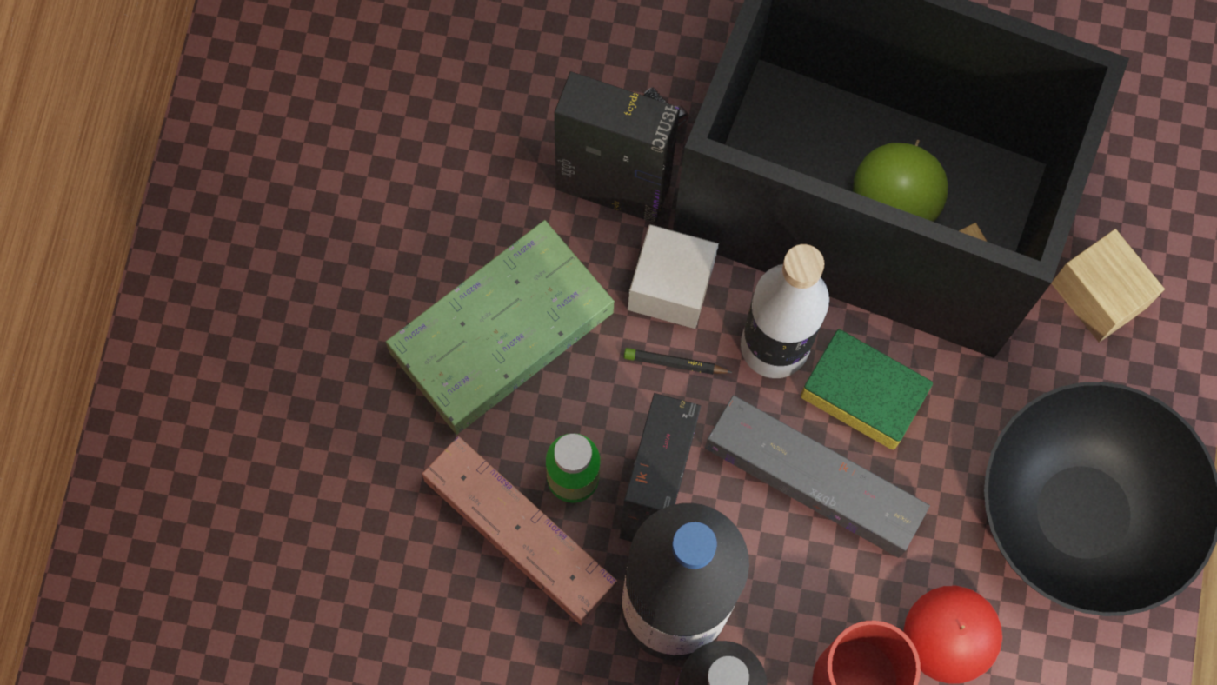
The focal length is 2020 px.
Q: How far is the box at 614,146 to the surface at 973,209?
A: 1.2 feet
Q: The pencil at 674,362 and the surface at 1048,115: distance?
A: 1.2 feet
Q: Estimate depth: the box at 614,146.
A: 5.4 feet
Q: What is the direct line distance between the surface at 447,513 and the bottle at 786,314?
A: 1.1 feet
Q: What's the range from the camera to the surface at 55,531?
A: 5.6 feet
